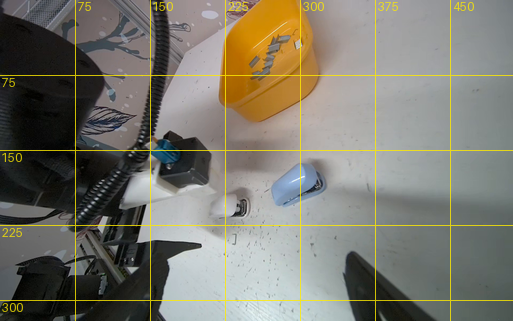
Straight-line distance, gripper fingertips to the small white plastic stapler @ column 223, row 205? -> 0.153 meters.
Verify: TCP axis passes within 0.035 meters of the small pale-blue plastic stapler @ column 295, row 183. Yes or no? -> No.
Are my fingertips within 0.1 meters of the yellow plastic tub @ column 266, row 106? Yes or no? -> No.
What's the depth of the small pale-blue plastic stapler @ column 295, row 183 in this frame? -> 0.192 meters.
